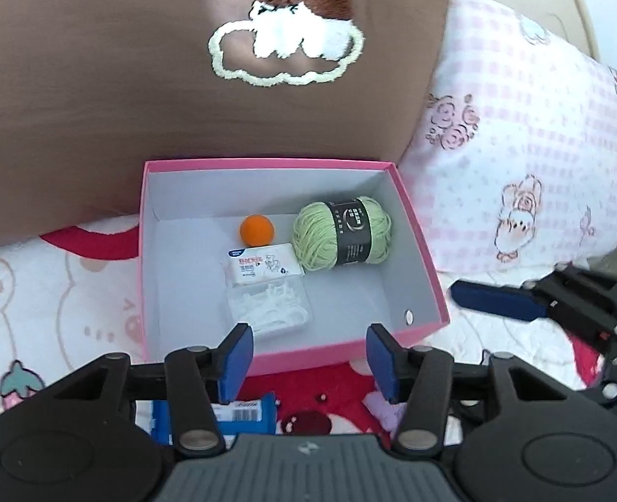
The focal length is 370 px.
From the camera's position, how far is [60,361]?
1.037 ft

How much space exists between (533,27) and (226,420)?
2.056 ft

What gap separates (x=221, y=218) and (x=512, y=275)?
448 mm

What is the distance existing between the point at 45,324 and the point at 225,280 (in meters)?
0.218

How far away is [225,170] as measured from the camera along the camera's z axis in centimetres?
37.7

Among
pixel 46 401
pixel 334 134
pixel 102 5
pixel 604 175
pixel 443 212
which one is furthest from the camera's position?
pixel 604 175

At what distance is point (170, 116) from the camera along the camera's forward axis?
334 millimetres

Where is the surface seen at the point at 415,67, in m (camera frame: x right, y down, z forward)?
(0.121, -0.206, 0.372)

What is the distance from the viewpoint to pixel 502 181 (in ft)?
1.526

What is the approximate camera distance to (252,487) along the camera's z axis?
0.162 feet

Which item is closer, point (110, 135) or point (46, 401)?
point (46, 401)

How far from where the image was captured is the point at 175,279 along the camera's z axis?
0.402 meters

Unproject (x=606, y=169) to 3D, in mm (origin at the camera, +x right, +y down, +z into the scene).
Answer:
(553, -148, 514)

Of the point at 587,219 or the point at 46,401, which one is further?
the point at 587,219

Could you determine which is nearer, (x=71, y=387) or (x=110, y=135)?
(x=71, y=387)

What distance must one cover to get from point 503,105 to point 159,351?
19.90 inches

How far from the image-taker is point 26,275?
0.346 m

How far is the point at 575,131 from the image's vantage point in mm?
460

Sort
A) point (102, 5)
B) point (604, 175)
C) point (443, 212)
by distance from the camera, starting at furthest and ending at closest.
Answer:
point (604, 175) > point (443, 212) > point (102, 5)

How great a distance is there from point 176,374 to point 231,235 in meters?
0.371

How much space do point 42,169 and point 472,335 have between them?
56.0cm

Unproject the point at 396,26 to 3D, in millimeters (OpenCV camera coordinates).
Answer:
(92, -233, 330)

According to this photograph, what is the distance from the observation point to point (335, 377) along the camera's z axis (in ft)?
1.295
